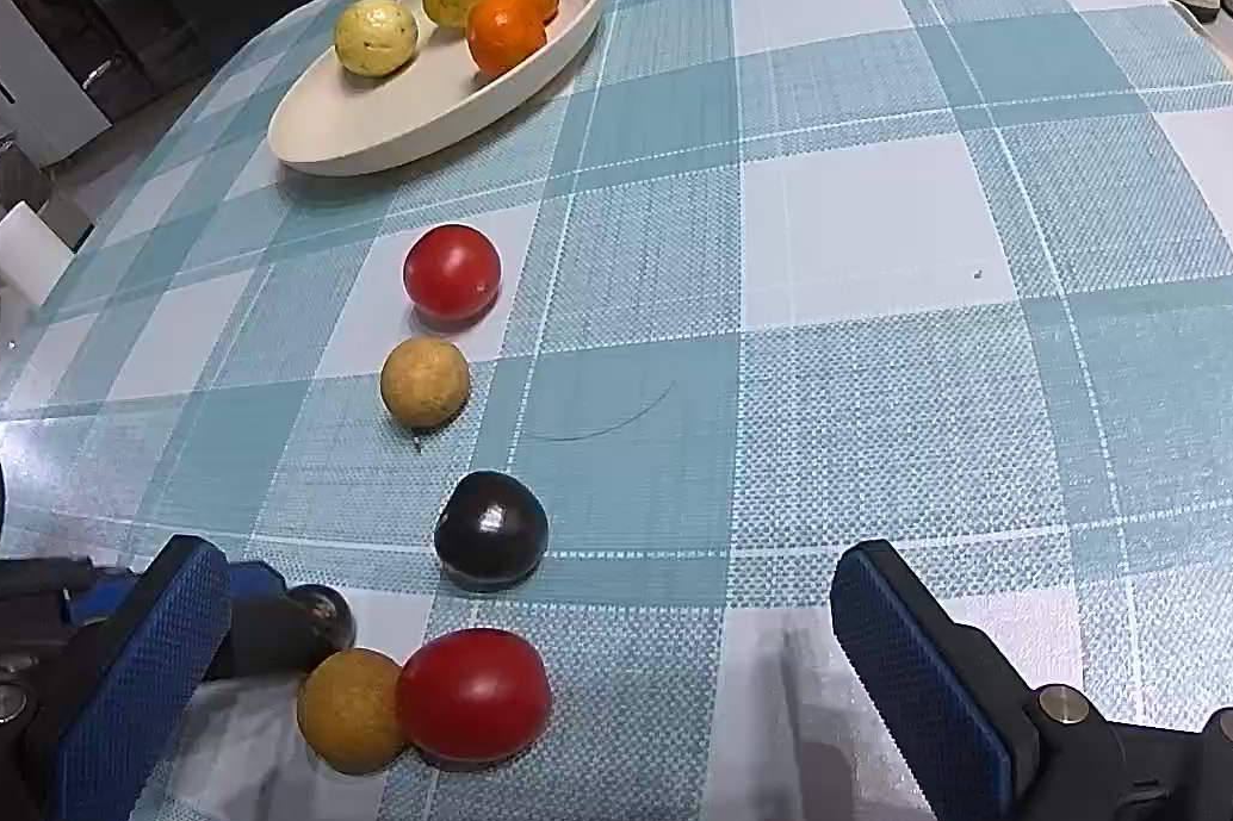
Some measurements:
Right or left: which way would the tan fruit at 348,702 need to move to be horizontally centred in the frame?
right
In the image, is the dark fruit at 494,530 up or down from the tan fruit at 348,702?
up
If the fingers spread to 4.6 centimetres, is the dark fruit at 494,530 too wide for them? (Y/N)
N
